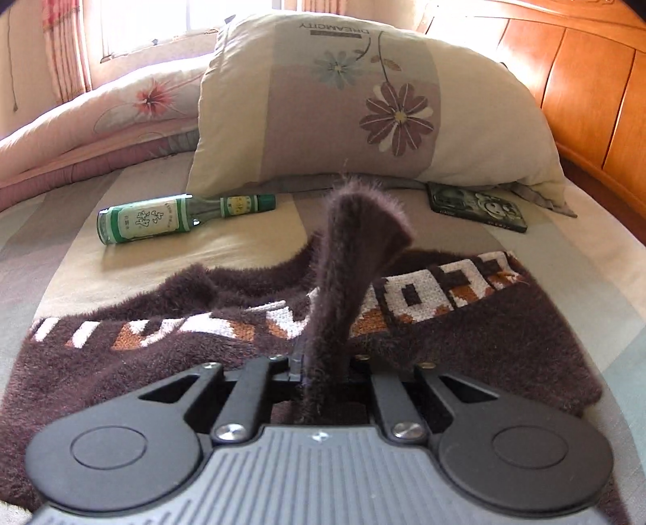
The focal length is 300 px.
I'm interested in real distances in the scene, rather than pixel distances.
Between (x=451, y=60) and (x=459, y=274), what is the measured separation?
0.40m

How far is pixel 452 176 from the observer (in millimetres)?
442

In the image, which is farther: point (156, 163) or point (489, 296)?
point (156, 163)

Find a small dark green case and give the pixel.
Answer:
(478, 206)

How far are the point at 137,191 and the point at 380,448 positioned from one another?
58.2 centimetres

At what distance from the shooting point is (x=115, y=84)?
0.47m

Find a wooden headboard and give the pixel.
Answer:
(585, 93)

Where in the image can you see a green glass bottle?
(174, 218)

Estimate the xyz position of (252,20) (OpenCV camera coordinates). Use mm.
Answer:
(-123, -459, 397)

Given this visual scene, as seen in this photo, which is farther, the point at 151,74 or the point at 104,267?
the point at 151,74

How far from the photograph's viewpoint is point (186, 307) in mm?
248

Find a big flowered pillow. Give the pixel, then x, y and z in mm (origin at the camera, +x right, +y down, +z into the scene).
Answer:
(363, 101), at (63, -240, 375)

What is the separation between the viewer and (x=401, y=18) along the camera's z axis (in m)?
1.49

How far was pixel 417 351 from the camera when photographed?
0.699 feet

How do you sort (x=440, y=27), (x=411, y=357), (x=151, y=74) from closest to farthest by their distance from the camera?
1. (x=411, y=357)
2. (x=151, y=74)
3. (x=440, y=27)

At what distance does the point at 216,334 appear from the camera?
0.680 feet

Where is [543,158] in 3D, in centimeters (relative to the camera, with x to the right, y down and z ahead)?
(43.0, -21.3, 42.2)

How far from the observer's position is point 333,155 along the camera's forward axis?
0.41 meters

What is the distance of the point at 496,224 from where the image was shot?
0.39 m

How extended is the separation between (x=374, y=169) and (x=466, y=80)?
24.2 cm

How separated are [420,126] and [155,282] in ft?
1.37
